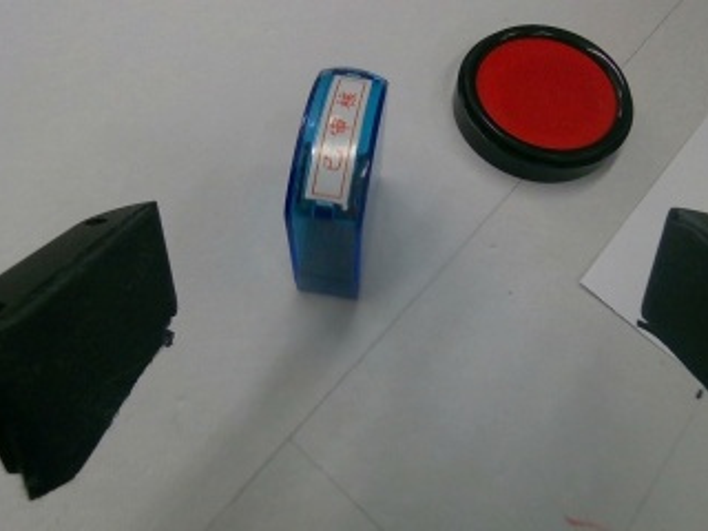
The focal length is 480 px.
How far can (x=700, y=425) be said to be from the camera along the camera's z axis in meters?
0.15

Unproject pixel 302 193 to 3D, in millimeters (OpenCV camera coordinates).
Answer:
(-12, -17, 114)

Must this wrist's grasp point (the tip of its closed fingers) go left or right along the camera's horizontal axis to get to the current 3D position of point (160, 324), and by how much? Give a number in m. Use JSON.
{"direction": "left", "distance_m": 0.044}

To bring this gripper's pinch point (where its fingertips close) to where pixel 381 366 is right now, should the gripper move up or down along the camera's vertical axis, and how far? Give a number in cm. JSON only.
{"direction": "down", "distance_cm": 3.7}

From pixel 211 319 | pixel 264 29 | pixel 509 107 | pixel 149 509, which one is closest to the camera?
pixel 149 509

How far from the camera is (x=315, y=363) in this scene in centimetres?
15.5

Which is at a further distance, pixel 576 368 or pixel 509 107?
pixel 509 107

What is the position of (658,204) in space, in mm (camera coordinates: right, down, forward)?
(118, -24, 179)

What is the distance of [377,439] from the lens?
0.15 metres

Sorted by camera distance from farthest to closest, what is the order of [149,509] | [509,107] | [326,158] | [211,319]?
[509,107]
[211,319]
[149,509]
[326,158]

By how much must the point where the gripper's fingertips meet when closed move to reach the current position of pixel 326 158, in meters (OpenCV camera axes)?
(-0.016, -0.021, 0.008)

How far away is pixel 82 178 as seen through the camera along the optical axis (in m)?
0.18

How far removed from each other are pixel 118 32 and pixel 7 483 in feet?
0.58

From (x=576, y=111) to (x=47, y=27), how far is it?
0.22m

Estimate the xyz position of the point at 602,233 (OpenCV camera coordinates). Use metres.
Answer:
(0.093, -0.012, 0.174)

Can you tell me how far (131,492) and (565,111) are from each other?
0.20 meters

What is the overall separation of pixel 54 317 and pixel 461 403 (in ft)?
0.39

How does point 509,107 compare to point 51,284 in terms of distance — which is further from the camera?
point 509,107

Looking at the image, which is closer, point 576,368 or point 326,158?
point 326,158

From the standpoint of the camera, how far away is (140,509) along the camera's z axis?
139 millimetres

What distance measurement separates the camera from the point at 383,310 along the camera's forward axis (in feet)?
0.53

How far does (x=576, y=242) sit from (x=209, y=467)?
145 millimetres

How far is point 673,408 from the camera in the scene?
15.0 centimetres

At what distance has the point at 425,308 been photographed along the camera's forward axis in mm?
162

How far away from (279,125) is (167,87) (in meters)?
0.05

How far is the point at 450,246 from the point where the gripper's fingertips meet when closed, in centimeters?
6.9

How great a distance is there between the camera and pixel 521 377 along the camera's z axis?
0.505 feet
